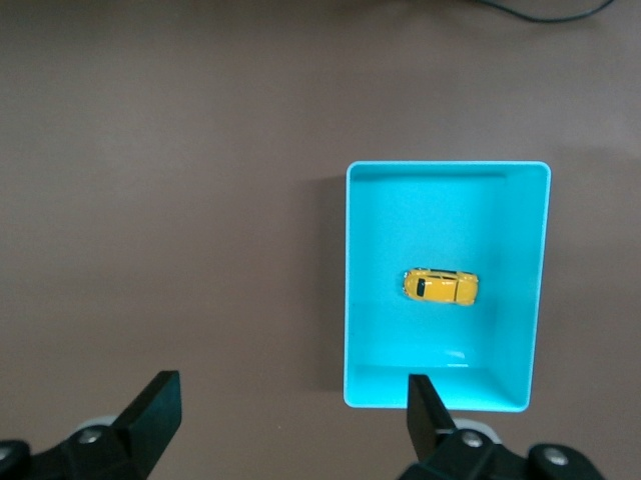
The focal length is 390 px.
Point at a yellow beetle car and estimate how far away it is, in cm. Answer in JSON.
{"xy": [424, 284], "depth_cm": 54.8}
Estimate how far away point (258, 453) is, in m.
0.64
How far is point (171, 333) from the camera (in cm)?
61.9
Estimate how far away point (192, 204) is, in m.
0.59
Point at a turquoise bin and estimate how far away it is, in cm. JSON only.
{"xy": [473, 217], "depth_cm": 56.5}
